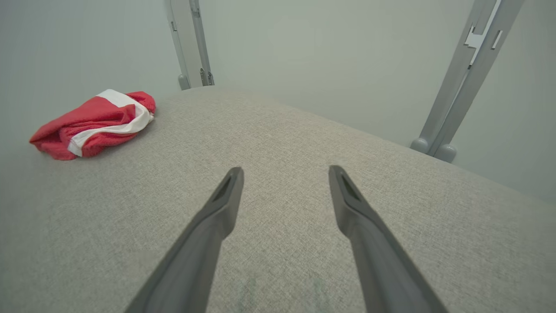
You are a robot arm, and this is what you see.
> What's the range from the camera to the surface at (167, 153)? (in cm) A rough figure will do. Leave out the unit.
29
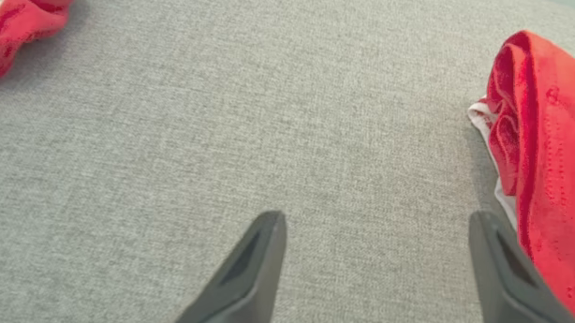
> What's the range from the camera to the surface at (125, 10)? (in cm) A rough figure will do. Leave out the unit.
26
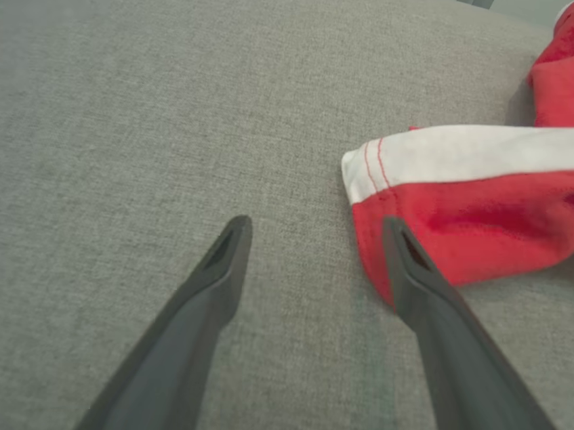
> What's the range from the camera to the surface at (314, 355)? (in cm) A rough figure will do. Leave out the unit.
11
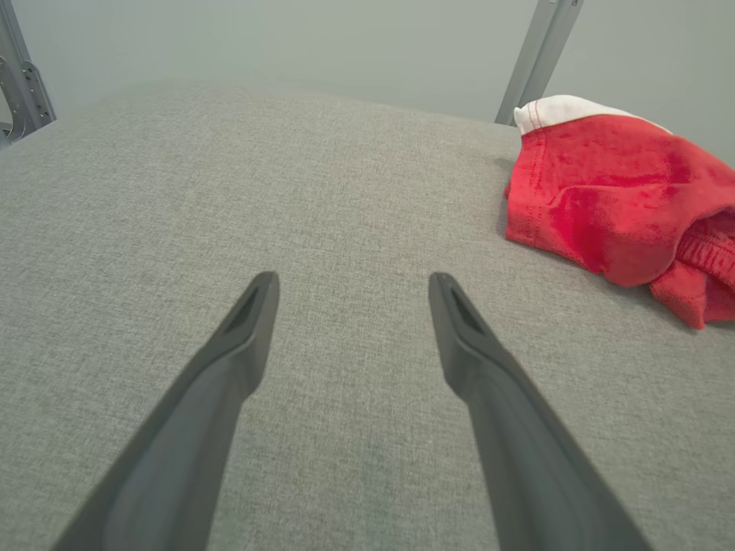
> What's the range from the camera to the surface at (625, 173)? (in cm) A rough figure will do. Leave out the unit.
24
